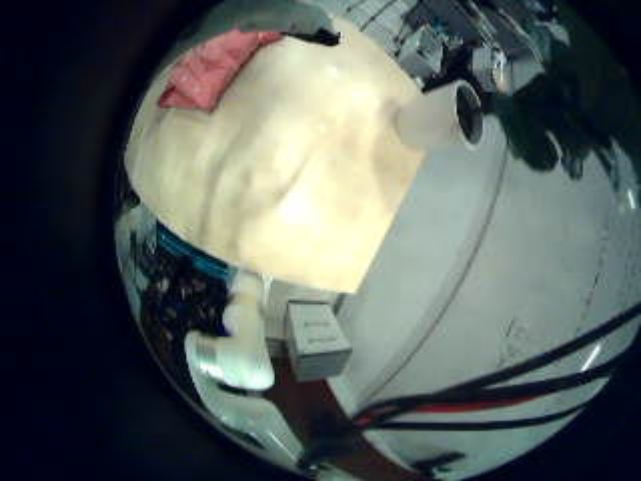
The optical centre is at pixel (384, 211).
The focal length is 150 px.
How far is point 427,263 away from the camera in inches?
32.74

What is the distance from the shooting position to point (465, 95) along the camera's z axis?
1.067 feet

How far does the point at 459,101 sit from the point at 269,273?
72.2 centimetres

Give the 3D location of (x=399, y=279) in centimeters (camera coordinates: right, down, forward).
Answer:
(9.7, 43.8, 91.7)

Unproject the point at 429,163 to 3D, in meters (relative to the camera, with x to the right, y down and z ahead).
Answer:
(0.337, -0.363, 1.068)

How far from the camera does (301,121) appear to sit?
0.961 ft

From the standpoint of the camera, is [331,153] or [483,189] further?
[483,189]

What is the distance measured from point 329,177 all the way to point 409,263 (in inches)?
29.43

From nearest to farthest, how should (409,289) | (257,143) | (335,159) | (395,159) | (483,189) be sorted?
1. (257,143)
2. (335,159)
3. (395,159)
4. (483,189)
5. (409,289)

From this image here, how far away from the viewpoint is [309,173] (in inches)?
13.22

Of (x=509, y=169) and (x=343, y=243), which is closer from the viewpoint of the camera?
(x=343, y=243)

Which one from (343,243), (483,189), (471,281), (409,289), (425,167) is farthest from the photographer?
(425,167)

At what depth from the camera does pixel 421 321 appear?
0.710m

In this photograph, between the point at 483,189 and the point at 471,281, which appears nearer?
the point at 471,281

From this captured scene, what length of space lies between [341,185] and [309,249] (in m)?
0.195

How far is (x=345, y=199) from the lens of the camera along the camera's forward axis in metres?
0.404

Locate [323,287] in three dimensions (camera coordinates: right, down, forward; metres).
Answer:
(-0.191, 0.237, 0.420)

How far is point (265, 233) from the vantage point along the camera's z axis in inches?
11.89

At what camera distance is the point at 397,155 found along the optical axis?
46.7 cm

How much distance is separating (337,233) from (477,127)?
1.701 ft

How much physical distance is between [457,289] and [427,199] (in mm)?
580

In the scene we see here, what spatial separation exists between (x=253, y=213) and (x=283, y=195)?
0.085m

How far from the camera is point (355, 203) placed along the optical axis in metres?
0.423
